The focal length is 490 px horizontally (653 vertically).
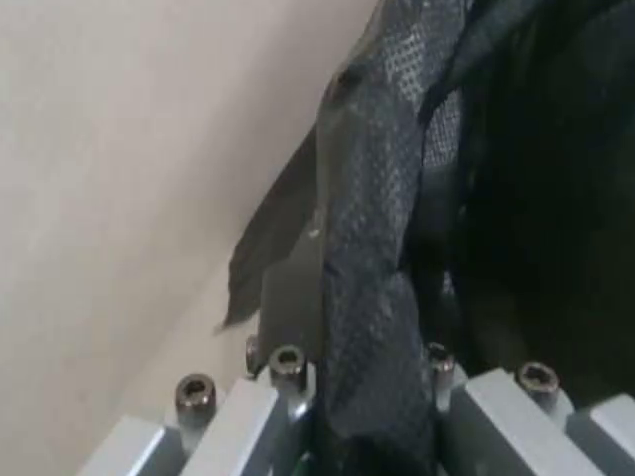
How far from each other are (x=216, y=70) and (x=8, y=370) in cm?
26.8

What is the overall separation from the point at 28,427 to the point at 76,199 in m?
0.187

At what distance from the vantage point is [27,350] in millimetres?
403

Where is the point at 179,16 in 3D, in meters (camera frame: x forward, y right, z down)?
(0.323, -0.094, -0.113)

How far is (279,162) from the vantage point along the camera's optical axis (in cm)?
38.2

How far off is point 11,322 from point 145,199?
0.461 feet

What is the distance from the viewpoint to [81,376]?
426 millimetres

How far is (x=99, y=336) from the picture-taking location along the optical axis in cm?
41.4

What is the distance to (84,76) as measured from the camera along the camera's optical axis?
0.329 metres

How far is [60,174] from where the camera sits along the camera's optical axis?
35.2 cm

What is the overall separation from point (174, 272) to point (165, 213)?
0.044 m

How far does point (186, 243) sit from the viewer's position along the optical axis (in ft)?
1.305

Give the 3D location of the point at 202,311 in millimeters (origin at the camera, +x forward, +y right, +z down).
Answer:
(431, -103, 49)

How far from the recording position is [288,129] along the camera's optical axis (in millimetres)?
372

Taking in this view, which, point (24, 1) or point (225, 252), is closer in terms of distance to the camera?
point (24, 1)

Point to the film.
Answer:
[379, 268]
